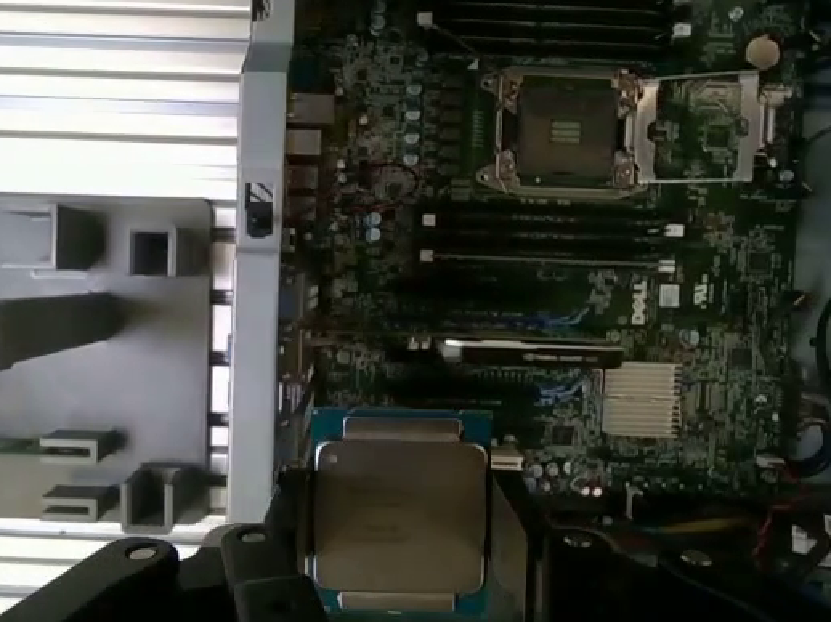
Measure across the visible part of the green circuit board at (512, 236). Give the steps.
Real size ≈ 29.9 cm
Endpoints: (299, 229), (793, 246)
Apparent size = √((793 - 299)² + (246 - 229)²) = 494 px
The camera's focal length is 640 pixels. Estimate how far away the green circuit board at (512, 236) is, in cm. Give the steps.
Distance = focal length × real size / apparent size = 640 × 29.9 / 494 = 38.7 cm
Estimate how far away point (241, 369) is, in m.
0.233
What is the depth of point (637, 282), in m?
0.381
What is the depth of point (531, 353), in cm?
31.2
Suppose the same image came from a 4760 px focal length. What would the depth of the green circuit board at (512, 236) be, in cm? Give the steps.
Distance = focal length × real size / apparent size = 4760 × 29.9 / 494 = 288.1 cm
